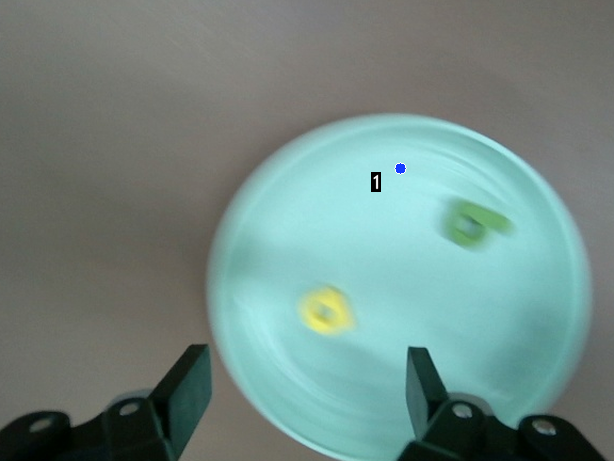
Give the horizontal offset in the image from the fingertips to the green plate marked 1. 0.045 m to the right
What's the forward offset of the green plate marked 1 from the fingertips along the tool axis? 0.071 m
